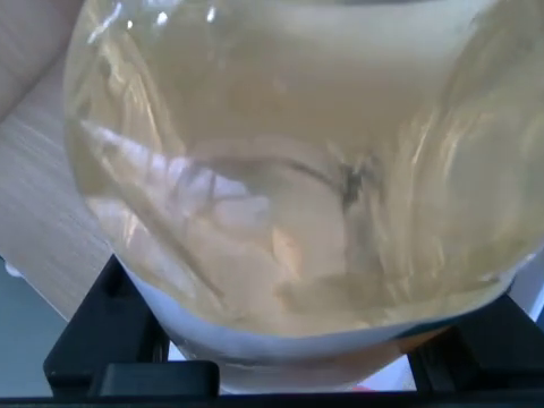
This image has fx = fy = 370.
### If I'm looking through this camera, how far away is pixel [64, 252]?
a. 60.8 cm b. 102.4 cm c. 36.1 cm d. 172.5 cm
c. 36.1 cm

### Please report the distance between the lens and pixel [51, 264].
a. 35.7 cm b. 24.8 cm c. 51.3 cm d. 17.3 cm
a. 35.7 cm

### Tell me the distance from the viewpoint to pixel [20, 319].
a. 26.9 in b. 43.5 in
b. 43.5 in

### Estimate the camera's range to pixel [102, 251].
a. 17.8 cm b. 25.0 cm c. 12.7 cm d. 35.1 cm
d. 35.1 cm

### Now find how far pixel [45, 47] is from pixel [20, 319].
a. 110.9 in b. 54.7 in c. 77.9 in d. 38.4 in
d. 38.4 in

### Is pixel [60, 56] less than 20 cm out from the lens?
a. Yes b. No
b. No

